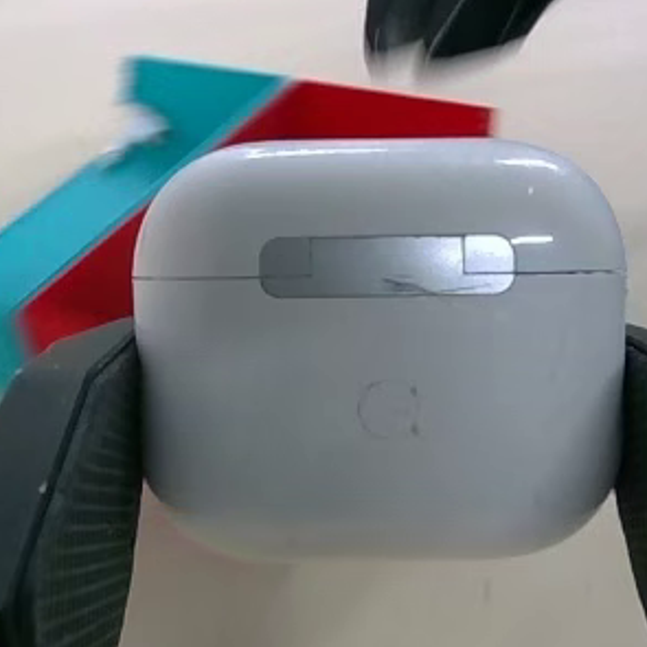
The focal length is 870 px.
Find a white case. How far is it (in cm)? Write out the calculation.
Location: (382, 341)
Opposite edges: (139, 347), (623, 347)
Apparent size = 623 - 139 = 484 px
Actual size ≈ 5.1 cm
Distance = focal length × actual size / apparent size = 870 × 5.1 / 484 = 9.2 cm
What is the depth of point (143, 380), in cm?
9.4
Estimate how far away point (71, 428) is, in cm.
7.5
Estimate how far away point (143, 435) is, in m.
0.095
